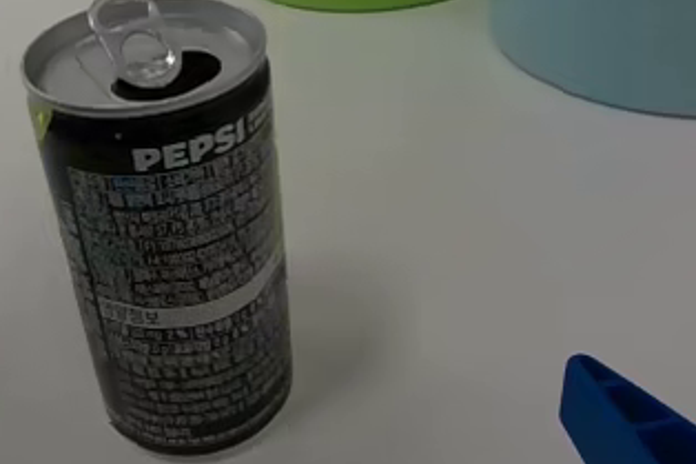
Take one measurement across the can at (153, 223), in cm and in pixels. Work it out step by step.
Physical size ≈ 4.7 cm
Endpoints: (64, 236), (277, 205)
Size in pixels = sqrt((277 - 64)^2 + (236 - 205)^2) = 215 px
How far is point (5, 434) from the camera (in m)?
0.228
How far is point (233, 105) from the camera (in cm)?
17.1
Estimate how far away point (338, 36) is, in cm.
40.7
